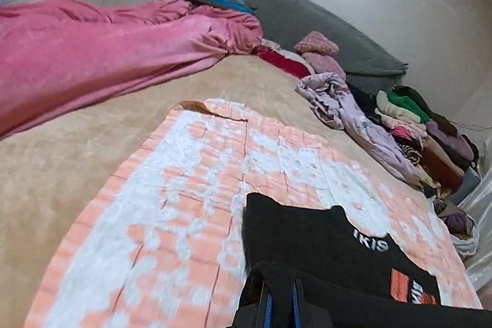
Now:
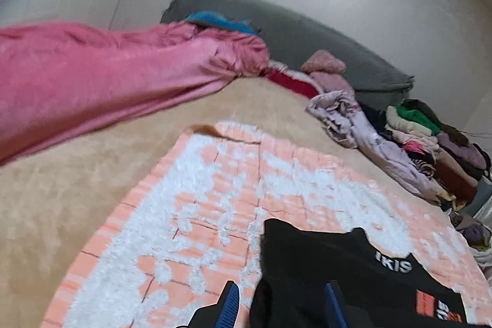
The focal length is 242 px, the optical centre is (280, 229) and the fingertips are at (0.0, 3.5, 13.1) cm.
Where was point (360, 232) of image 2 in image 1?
[339, 209]
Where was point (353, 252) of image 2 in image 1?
[331, 229]
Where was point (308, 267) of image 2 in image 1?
[286, 238]
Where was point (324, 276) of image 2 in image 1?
[301, 247]
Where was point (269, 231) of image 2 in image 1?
[251, 206]
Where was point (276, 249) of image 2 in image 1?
[257, 220]
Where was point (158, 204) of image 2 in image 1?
[148, 177]
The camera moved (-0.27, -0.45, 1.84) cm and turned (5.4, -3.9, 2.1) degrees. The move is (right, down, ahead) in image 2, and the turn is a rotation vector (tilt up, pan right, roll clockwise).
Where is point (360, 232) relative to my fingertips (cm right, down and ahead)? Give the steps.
Match in image 1: (339, 209)
Lens distortion: small
With the camera's turn undone = (339, 209) rotated by (-5.4, 3.9, -2.1) degrees = (356, 229)
Shift in x = 356 - 360 = -4 px, too small to triangulate
Estimated depth ~ 35.2 cm
Right of the camera ~ 12.0 cm
Down from the camera ~ 0.3 cm
Offset = (right, down, depth) - fingertips = (12.0, 0.3, 35.2) - (0.0, 3.5, 13.1) = (12.0, -3.2, 22.1) cm
Between the fingers? no
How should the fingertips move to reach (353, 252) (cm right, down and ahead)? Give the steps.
Match in image 1: (331, 229)
Lens distortion: small
With the camera's turn undone = (331, 229) rotated by (-5.4, 3.9, -2.1) degrees = (349, 250)
Shift in x = 349 - 353 = -4 px, too small to triangulate
Estimated depth ~ 31.8 cm
Right of the camera ~ 9.9 cm
Down from the camera ~ 3.1 cm
Offset = (right, down, depth) - fingertips = (9.9, 3.1, 31.8) - (0.0, 3.5, 13.1) = (9.9, -0.4, 18.7) cm
Between the fingers? no
